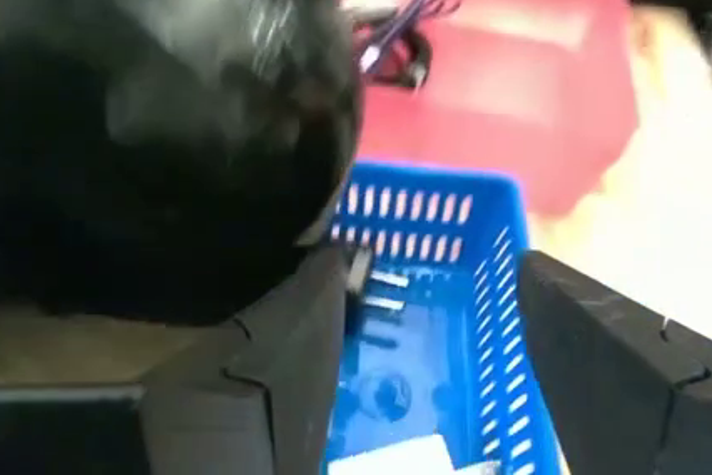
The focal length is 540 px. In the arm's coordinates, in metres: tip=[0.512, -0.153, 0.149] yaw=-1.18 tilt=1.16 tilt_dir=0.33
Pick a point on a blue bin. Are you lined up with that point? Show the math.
Blue bin: pixel (432, 194)
Where the gripper would land if lowered vertically: below the picture
Error right in the picture: about 0.021 m
Error up in the picture: about 0.096 m
Picture right, in the arm's axes = (cos(yaw), sin(yaw)) = (cos(-1.18), sin(-1.18)) = (0.381, -0.925)
Picture up, in the arm's axes = (-sin(yaw), cos(yaw)) = (0.925, 0.381)
Move = error right * picture right + error up * picture up = 0.021 * (0.381, -0.925) + 0.096 * (0.925, 0.381) = (0.097, 0.017) m
Goal = tip + move = (0.512, -0.153) + (0.097, 0.017) = (0.609, -0.136) m
Length of the move = sqrt(0.097^2 + 0.017^2) = 0.098 m
Lined up (within 0.02 m)? 0.098 >= 0.02, so no
